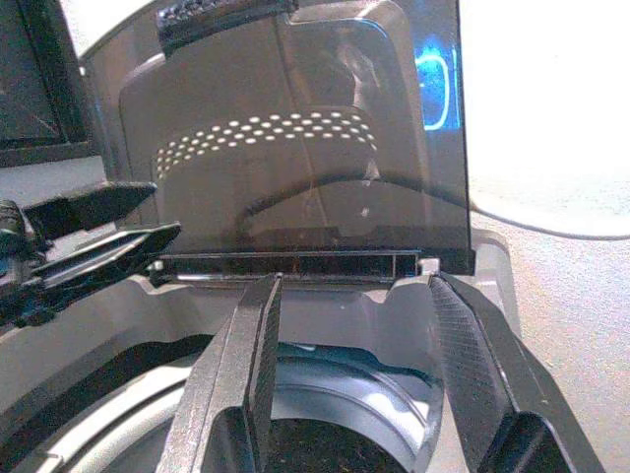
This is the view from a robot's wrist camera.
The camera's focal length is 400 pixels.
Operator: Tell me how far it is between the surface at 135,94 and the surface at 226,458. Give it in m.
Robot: 0.513
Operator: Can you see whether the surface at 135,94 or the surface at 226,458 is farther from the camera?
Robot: surface at 135,94
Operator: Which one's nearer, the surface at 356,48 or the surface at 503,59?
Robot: surface at 356,48
